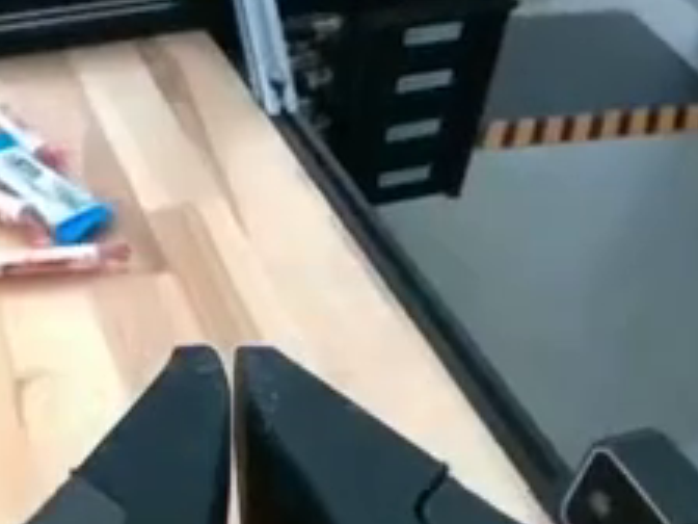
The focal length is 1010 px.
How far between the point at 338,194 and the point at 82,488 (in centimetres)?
48.4

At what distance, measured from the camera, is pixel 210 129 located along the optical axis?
58.2 centimetres

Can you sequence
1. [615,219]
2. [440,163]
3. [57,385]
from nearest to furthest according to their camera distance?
[57,385] → [440,163] → [615,219]

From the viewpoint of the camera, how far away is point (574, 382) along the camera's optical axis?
1.637m

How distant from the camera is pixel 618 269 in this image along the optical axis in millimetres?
1852

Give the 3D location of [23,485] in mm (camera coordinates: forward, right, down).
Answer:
(385, -128, 88)

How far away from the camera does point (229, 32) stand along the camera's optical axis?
0.654 metres

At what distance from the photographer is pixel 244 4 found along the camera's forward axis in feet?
1.987

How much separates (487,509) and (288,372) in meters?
0.030

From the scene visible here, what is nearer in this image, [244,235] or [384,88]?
[244,235]

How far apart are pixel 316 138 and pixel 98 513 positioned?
0.529 metres

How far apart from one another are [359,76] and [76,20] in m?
0.216

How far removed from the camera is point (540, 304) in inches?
69.36

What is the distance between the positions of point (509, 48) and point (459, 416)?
2039mm

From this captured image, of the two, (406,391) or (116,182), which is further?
(116,182)

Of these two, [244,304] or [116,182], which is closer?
[244,304]

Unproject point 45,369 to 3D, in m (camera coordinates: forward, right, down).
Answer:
(0.430, -0.133, 0.048)

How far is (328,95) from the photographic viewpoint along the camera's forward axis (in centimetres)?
74.4

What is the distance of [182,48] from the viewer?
2.113 feet

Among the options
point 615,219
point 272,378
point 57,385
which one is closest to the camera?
point 272,378

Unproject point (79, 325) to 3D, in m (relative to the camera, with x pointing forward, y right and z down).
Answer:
(0.452, -0.124, 0.030)

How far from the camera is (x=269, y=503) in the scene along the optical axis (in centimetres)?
8.9

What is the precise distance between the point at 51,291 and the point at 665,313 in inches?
57.84
